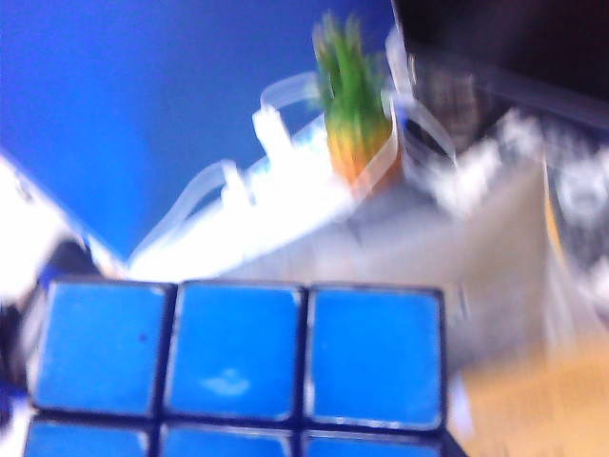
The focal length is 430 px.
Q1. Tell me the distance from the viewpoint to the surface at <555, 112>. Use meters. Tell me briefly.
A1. Somewhere near 0.358 m.

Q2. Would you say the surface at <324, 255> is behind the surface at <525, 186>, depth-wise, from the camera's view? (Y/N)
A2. Y

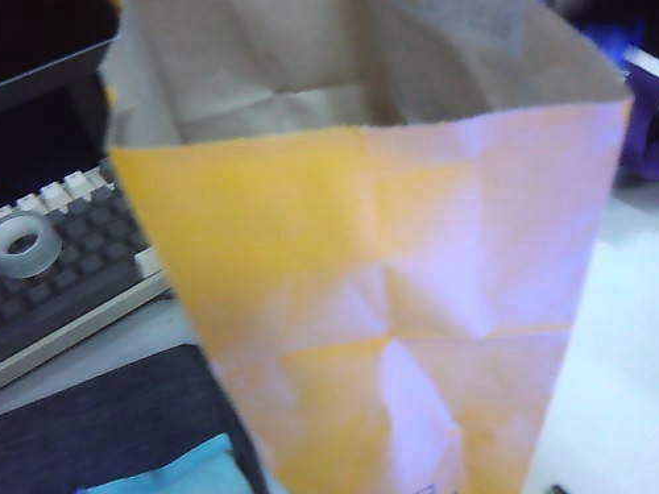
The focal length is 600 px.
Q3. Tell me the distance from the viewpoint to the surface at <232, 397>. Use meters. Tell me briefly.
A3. Somewhere near 0.168 m.

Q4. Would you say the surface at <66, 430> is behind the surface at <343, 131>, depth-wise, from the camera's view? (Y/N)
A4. Y

